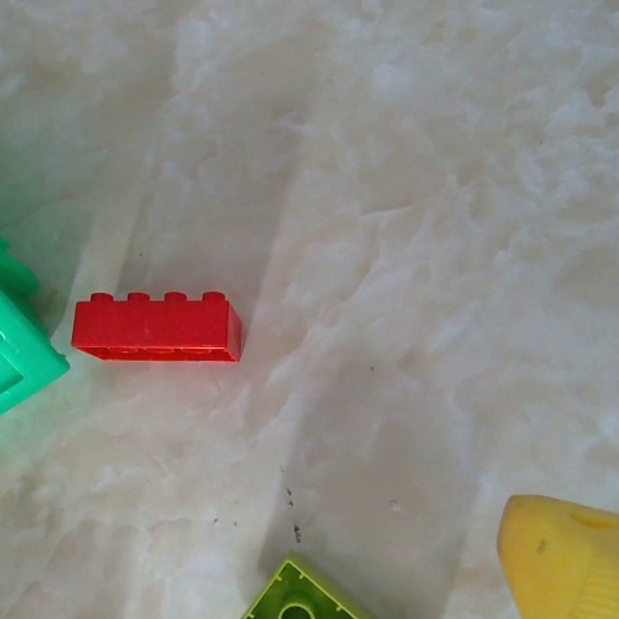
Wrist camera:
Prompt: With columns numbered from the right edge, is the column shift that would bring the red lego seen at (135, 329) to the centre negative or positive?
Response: Negative

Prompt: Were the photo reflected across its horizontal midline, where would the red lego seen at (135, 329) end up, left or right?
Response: Left

